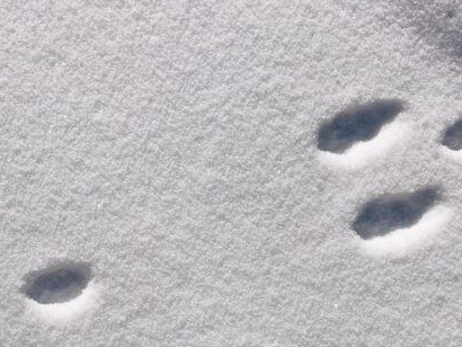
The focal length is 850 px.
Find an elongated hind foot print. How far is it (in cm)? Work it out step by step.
Position in the image: (401, 222)
Edges: (360, 237), (445, 205)
Apparent size = sqrt((445 - 360)**2 + (237 - 205)**2) = 91 px
Real size ~ 9.9 cm
Depth = focal length * real size / apparent size = 850 * 9.9 / 91 = 92.5 cm
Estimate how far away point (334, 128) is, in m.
0.928
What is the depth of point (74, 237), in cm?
90.2
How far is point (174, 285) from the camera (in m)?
0.904
